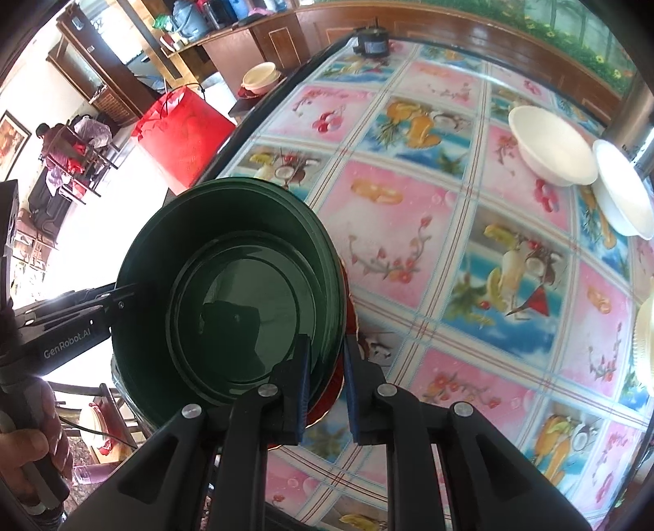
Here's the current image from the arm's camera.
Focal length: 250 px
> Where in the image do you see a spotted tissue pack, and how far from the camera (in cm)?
spotted tissue pack not visible
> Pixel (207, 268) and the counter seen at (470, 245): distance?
~23.4cm
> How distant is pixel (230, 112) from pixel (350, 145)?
~83.4cm
